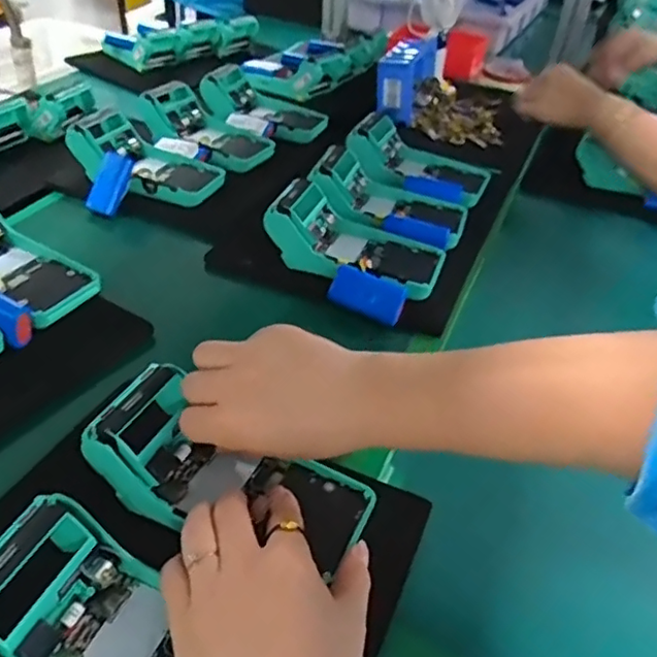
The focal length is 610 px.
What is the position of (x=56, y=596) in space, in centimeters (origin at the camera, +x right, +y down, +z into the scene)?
(-13.3, 13.1, 30.0)

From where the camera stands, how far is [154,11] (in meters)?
2.072

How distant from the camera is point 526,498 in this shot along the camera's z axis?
43.2cm

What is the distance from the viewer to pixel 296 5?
1377mm

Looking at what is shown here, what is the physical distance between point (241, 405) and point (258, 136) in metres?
0.545

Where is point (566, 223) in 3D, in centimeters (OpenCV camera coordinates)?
(34.5, -15.2, 89.0)

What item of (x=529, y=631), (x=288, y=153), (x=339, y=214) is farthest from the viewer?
(x=288, y=153)

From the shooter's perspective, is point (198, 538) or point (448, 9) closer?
point (198, 538)

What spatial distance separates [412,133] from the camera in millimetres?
896

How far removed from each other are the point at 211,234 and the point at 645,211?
55.5cm

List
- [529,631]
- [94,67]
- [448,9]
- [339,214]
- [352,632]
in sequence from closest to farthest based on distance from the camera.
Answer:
[352,632]
[529,631]
[339,214]
[448,9]
[94,67]

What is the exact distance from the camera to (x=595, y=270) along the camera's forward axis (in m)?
0.909

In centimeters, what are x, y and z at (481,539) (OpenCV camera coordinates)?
(10.3, 14.3, 41.6)

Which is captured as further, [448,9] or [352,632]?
[448,9]

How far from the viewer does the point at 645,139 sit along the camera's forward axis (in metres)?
0.713

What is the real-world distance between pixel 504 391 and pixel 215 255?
1.318ft

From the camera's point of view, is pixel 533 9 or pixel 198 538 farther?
pixel 533 9

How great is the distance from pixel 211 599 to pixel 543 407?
0.186 meters

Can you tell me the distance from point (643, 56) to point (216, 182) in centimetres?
78.3

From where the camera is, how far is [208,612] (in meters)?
0.288

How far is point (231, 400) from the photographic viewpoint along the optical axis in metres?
0.350

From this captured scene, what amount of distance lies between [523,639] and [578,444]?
0.149m

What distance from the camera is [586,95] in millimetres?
762
